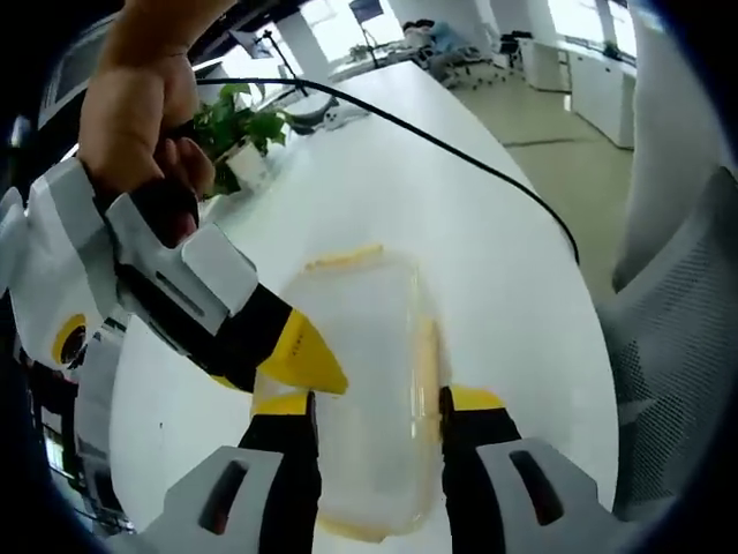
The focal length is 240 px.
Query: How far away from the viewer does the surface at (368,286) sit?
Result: 24.5 cm
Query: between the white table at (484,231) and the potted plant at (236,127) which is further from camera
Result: The potted plant
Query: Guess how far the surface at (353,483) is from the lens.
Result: 14.4 cm
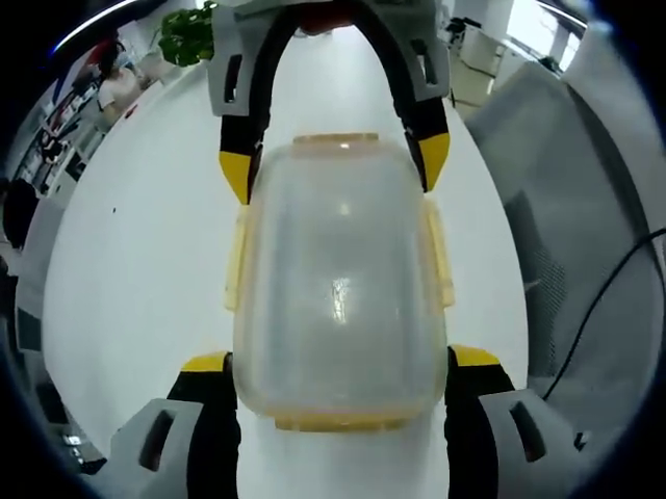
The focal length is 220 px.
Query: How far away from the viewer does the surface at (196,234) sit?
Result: 20.3 cm
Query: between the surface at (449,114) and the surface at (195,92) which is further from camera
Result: The surface at (195,92)
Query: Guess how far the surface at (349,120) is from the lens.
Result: 26.0 cm
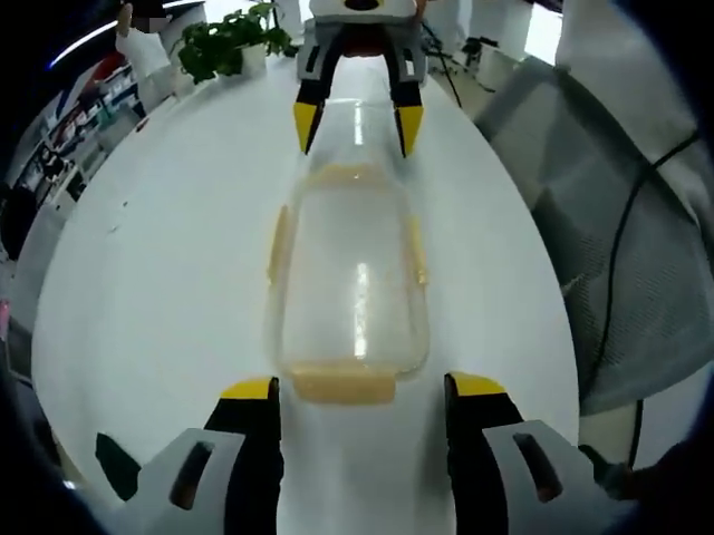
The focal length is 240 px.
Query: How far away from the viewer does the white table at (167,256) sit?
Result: 18.7 cm
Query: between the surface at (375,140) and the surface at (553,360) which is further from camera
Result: The surface at (375,140)
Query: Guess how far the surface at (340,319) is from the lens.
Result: 16.0 cm
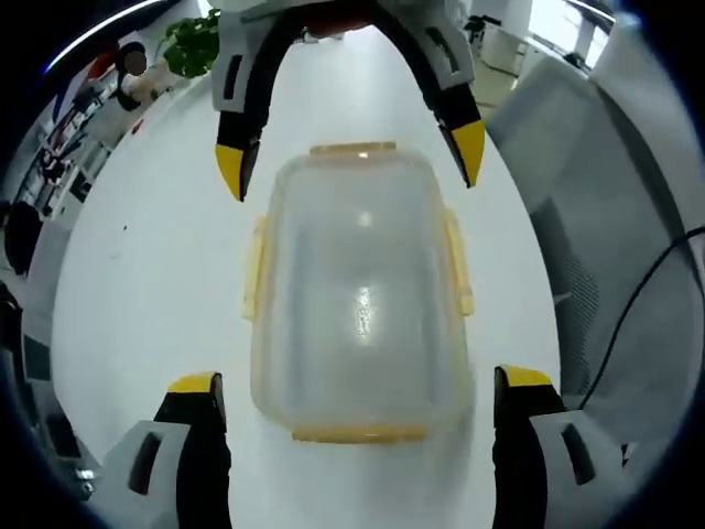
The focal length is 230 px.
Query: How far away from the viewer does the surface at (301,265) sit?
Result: 20.0 cm
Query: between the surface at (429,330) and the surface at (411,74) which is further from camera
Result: The surface at (411,74)
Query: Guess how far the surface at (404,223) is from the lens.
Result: 20.9 cm
